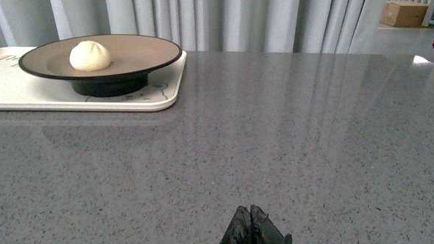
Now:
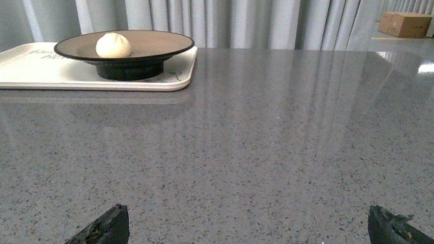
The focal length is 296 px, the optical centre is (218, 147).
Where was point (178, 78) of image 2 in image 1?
[164, 93]
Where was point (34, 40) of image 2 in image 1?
[6, 43]
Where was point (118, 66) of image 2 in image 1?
[94, 83]
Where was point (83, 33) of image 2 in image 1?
[59, 34]
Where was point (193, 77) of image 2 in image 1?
[181, 91]
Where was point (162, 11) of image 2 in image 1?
[147, 11]
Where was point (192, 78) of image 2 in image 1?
[181, 92]
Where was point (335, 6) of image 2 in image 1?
[338, 5]
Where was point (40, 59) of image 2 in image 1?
[7, 69]
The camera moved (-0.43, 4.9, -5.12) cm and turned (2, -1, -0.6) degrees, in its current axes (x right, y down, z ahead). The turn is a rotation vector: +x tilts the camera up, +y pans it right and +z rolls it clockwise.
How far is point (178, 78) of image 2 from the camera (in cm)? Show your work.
In image 1: (164, 93)
Lens distortion: small
Corrected for the turn = (164, 93) rotated by (-2, 1, 0.6) degrees = (170, 103)
Shift in y = 103 - 78 = 25 px
Pixels from centre = 103 - 147 = -44 px
Depth = (focal length × move down - pixels from centre × move ahead) / shift = (296 × 4.9 - (-44) × (-5.12)) / 25 = (1450.4 - 225.28) / 25 = 1225.12 / 25 = 49.0 cm
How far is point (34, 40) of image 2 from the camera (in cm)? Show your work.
In image 1: (6, 43)
Lens distortion: small
Corrected for the turn = (6, 43) rotated by (-2, 1, 0.6) degrees = (17, 54)
Shift in x = 17 - 34 = -17 px
Pixels from centre = 17 - 218 = -201 px
Depth = (focal length × move right - pixels from centre × move ahead) / shift = (296 × (-0.43) - (-201) × (-5.12)) / (-17) = (-127.28 - 1029.12) / (-17) = -1156.4 / (-17) = 68.0 cm
